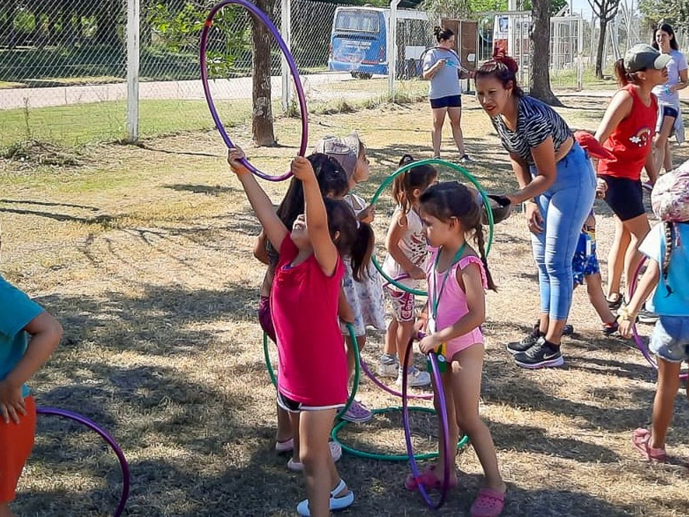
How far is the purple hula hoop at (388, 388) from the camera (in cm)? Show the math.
Endpoints: (359, 363), (430, 399)
Actual size ≈ 41.7 cm
Size in the image = sqrt((430 - 359)^2 + (399 - 363)^2) = 80 px
Focal length ≈ 910 px
Distance = focal length * actual size / size in the image = 910 * 41.7 / 80 = 474.3 cm
